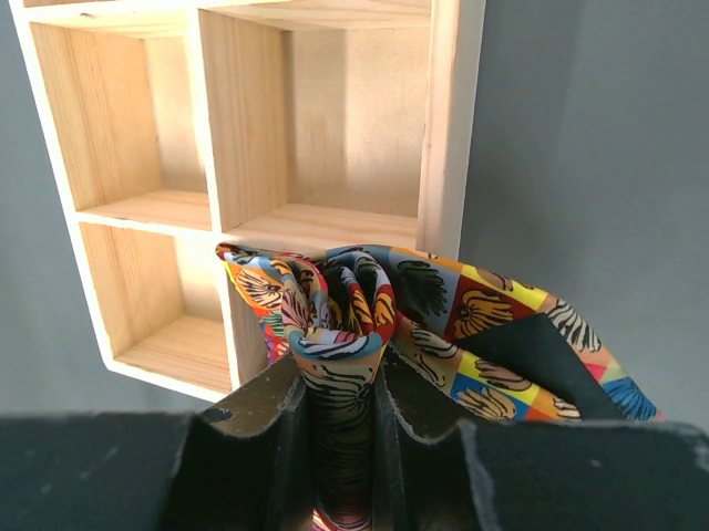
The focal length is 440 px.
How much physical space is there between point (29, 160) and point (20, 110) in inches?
1.15

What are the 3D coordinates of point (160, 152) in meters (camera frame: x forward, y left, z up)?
(0.214, 0.097, 0.058)

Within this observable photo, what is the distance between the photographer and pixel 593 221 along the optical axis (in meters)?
0.156

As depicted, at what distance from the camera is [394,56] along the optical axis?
15.9 centimetres

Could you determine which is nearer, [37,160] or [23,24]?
[23,24]

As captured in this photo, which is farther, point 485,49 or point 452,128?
point 485,49

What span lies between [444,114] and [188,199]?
135 mm

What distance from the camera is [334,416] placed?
0.302ft

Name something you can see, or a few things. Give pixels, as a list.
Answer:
- rolled tie (378,299)

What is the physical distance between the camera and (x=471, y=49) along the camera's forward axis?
0.134 metres

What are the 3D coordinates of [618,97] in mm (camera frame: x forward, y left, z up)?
(140, -86, 56)

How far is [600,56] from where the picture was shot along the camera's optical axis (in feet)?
0.450

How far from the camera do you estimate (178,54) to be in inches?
7.54

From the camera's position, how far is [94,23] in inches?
6.27

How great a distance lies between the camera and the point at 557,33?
139 mm

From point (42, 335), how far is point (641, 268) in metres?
0.381

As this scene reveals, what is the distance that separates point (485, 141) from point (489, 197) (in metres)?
0.021

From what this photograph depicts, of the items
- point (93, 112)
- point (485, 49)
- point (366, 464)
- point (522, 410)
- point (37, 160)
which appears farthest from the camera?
point (37, 160)
